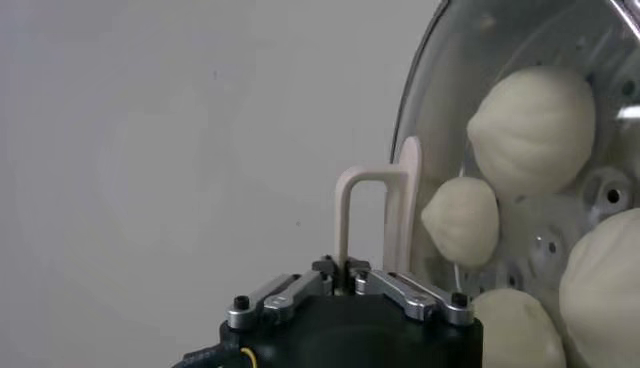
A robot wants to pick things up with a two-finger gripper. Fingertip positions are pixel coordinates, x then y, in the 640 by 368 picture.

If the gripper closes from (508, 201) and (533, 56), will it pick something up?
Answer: Yes

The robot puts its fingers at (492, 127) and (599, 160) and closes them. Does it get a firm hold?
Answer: Yes

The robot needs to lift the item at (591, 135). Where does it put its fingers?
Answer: [[516, 205], [548, 53]]

